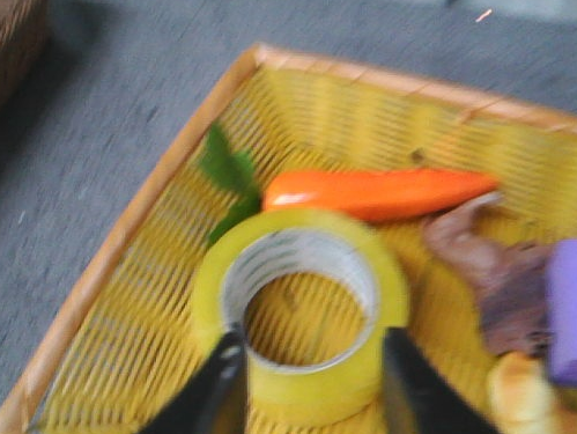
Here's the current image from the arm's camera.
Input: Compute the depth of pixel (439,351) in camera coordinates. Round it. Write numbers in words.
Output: thirty-one centimetres
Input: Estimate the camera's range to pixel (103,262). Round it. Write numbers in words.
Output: thirty centimetres
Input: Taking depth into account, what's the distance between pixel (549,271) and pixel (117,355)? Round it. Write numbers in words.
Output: twenty-three centimetres
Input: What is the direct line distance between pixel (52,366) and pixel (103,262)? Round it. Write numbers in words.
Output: six centimetres
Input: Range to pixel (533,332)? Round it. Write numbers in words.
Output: twenty-eight centimetres
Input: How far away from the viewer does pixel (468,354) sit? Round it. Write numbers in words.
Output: thirty-one centimetres
